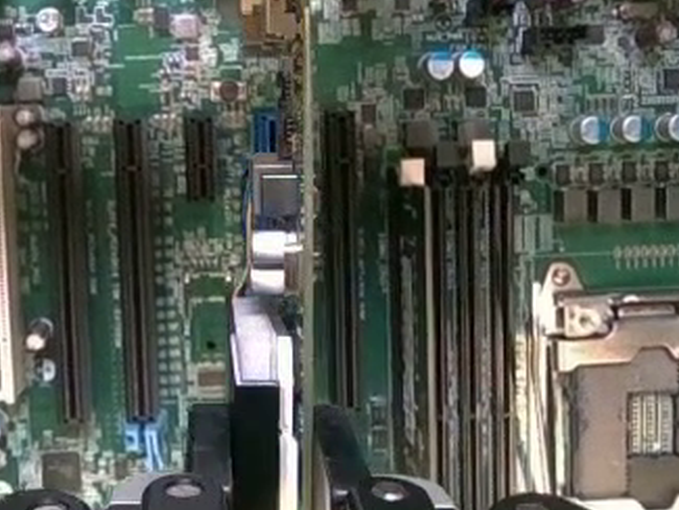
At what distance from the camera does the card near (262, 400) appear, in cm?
The card near (262, 400) sits about 15.3 cm away.
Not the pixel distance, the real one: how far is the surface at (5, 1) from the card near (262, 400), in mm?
approx 148 mm
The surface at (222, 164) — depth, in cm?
It's roughly 24.2 cm from the lens.
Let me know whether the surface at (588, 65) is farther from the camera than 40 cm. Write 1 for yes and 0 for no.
0
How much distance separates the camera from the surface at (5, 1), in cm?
22.4 cm or so.
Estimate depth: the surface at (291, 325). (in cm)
I'd say 16.6 cm.
